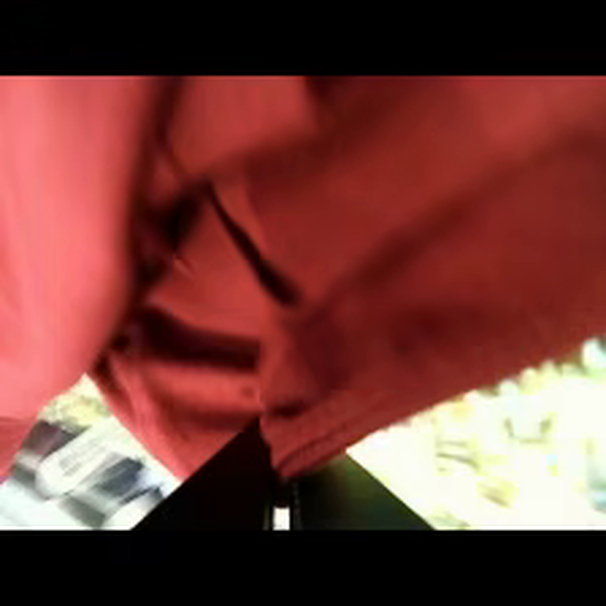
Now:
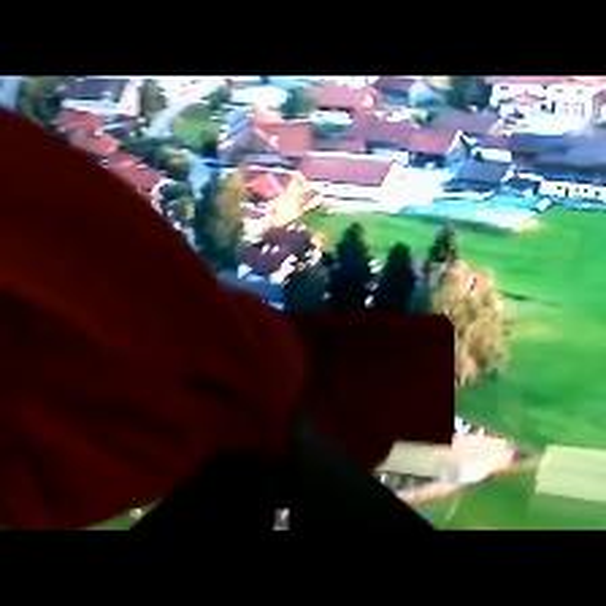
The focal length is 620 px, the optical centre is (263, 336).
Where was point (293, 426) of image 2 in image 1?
on the gripper
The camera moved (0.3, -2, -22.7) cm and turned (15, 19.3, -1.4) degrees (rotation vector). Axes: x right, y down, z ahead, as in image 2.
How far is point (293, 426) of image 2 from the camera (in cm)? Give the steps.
Same point in image 1: it moves with the camera, so can't triangulate
Estimated depth ≈ 15.0 cm
